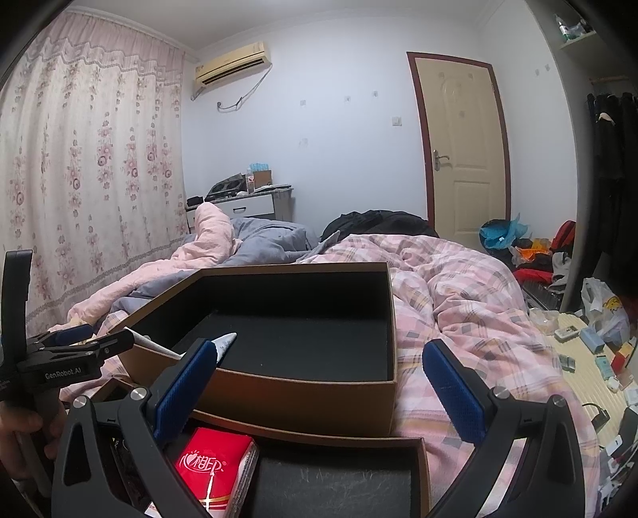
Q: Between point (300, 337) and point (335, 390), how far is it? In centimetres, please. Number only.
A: 19.1
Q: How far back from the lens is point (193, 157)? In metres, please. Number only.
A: 2.111
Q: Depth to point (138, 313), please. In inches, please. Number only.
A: 10.4
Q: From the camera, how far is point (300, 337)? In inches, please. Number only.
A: 12.8
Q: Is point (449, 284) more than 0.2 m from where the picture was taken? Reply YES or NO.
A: YES
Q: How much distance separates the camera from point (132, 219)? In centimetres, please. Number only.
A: 134.3
